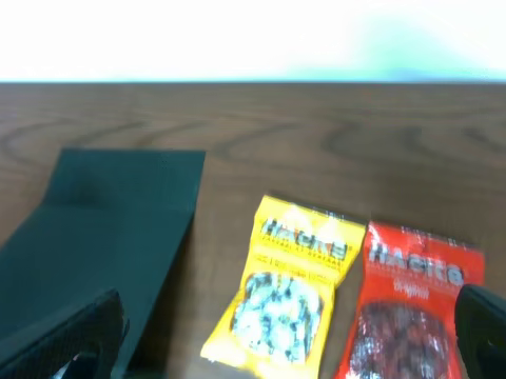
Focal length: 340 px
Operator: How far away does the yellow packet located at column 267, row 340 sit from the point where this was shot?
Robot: Roughly 31.5 cm.
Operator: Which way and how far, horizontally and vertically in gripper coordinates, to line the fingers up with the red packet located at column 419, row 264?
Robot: To center the red packet located at column 419, row 264 on the tool axis, the gripper moves 12.9 cm right and 13.3 cm down.
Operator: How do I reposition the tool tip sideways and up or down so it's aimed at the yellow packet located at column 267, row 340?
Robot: Move the gripper 1.6 cm left and 18.8 cm down.
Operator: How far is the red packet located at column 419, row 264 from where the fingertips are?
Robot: About 27.1 cm.
